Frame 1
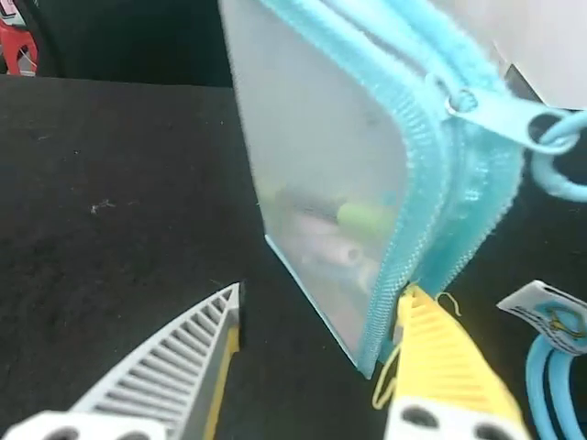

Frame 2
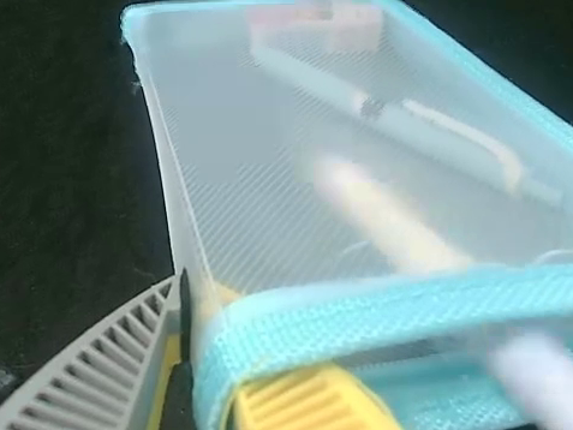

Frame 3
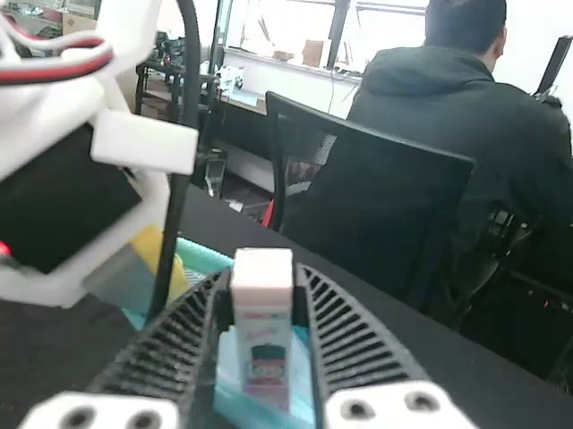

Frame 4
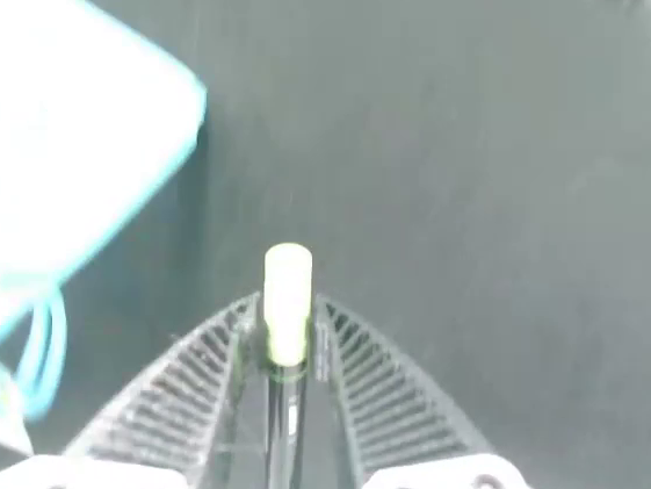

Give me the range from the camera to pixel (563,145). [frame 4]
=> 14.3 in
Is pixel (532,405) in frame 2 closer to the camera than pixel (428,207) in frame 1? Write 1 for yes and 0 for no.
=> 0
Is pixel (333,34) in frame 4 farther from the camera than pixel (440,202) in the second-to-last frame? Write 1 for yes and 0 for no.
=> 0
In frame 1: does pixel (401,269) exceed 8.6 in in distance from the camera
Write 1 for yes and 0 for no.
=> 0
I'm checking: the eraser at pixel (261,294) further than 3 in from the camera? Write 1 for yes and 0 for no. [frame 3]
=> 1
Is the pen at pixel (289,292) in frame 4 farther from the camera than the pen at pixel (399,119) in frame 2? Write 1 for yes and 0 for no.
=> 0
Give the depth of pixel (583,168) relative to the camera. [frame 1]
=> 16.4 in
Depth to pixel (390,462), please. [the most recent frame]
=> 3.3 in
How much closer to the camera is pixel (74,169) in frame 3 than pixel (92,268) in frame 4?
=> 7.3 in
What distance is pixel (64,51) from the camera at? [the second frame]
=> 10.8 in
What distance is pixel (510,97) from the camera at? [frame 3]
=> 29.1 in
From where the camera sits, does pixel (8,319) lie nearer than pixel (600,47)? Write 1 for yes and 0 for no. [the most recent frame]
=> 1
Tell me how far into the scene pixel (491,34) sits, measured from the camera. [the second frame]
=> 11.6 in
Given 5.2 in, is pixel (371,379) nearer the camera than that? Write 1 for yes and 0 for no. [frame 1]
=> 0
